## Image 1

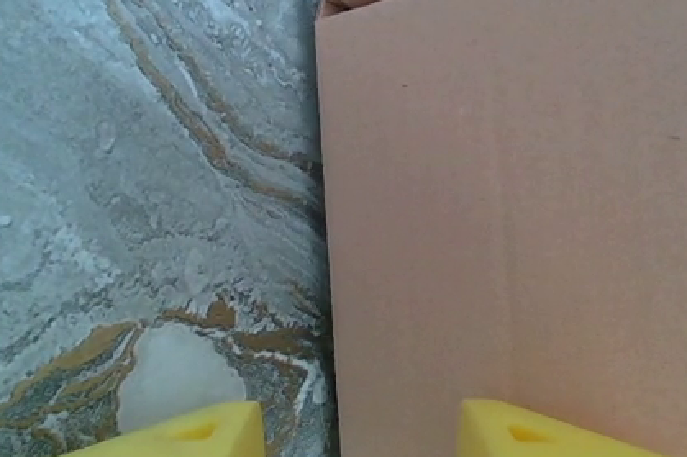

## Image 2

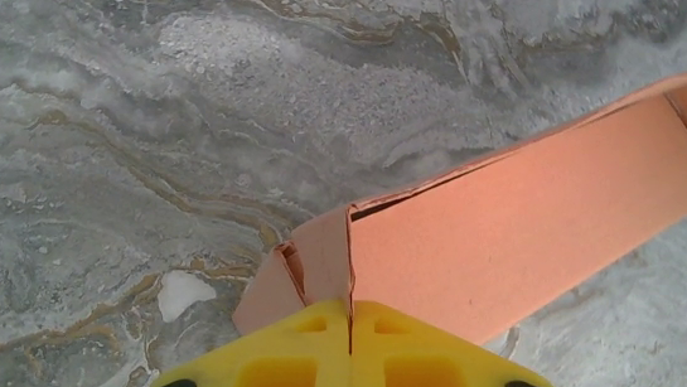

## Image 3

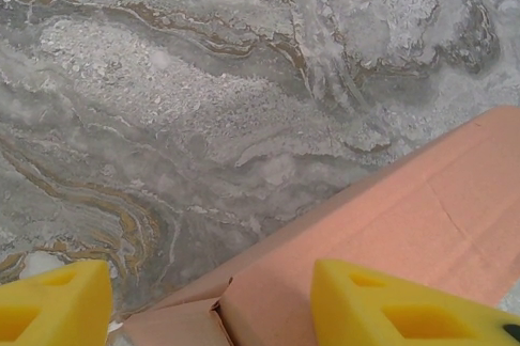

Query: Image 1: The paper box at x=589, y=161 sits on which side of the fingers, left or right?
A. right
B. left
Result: A.
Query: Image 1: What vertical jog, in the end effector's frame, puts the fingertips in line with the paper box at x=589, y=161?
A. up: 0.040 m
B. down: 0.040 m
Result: A.
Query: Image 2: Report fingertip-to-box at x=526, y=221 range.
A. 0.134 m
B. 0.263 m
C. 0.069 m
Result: C.
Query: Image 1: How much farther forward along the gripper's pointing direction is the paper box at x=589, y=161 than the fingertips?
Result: 0.009 m.
